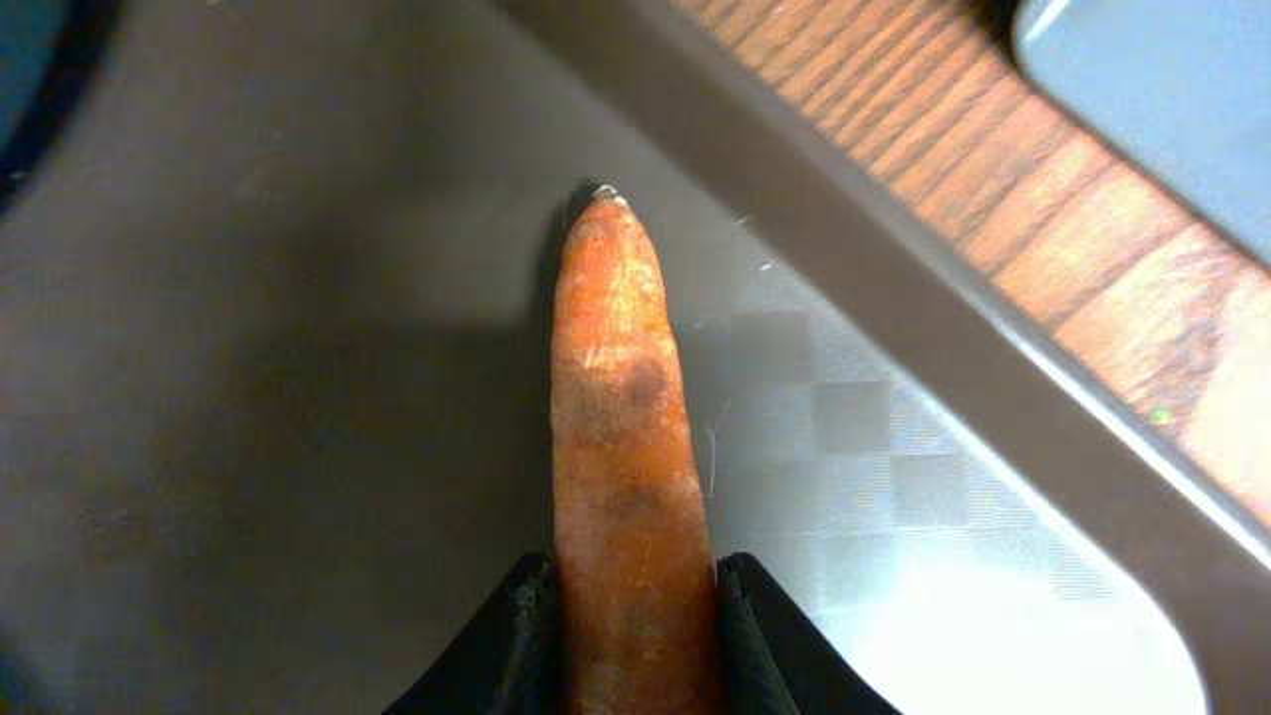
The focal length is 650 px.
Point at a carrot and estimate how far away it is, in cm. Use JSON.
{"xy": [632, 553], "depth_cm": 8.3}
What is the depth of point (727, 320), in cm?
11.0
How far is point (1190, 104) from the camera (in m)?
0.098
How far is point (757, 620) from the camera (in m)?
0.071
